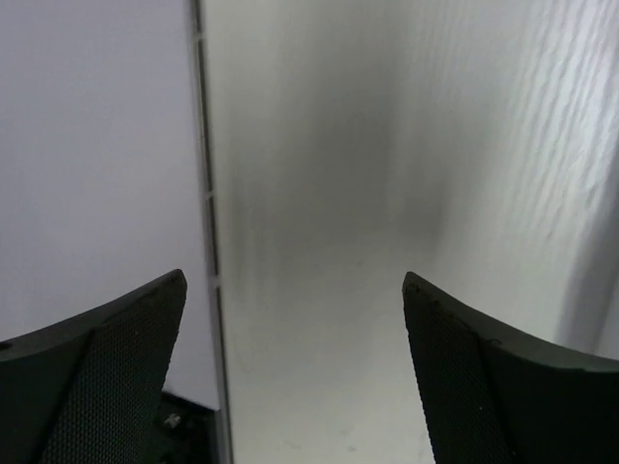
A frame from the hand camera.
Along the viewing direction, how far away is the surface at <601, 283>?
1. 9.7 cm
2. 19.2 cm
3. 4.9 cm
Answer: 2. 19.2 cm
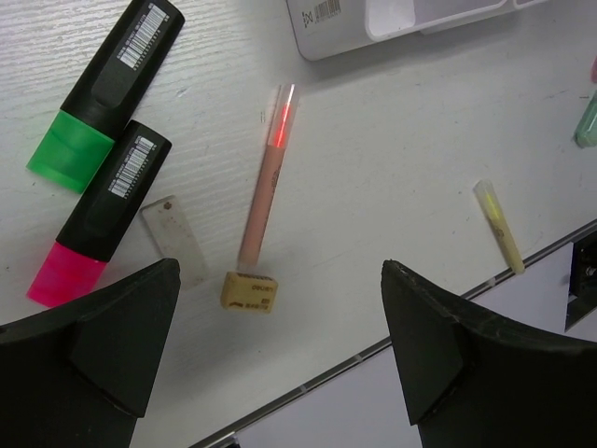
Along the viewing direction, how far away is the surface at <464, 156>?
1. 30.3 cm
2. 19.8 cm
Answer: 1. 30.3 cm
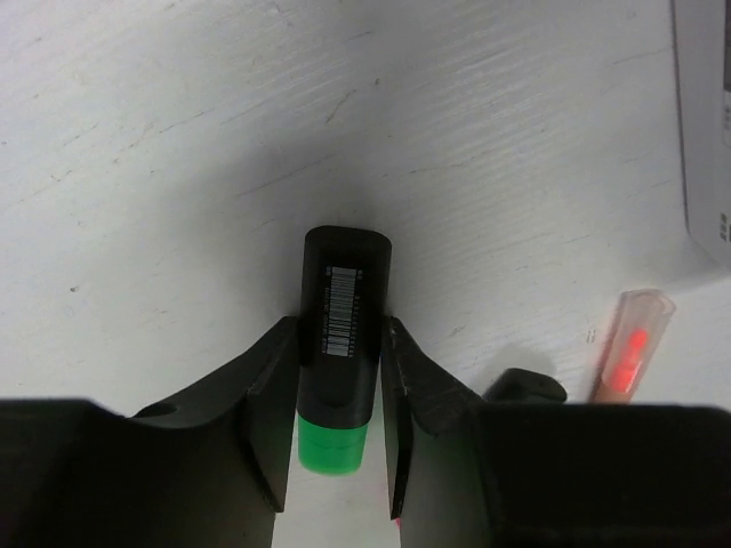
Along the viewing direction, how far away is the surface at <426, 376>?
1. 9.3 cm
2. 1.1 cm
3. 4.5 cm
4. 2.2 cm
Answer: 1. 9.3 cm
